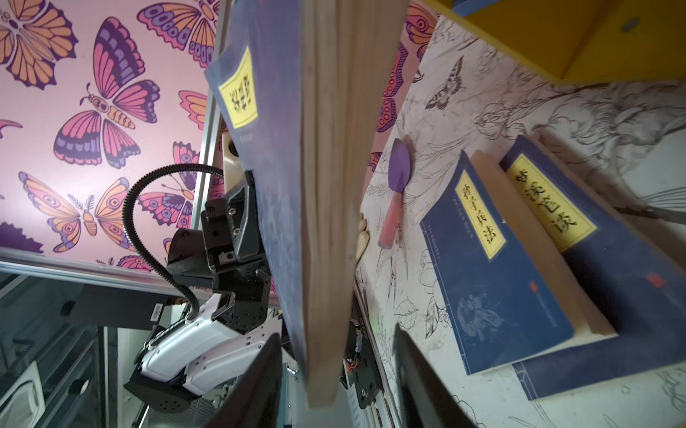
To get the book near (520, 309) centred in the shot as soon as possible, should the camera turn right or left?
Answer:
right
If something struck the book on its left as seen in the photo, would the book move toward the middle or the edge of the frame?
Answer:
the edge
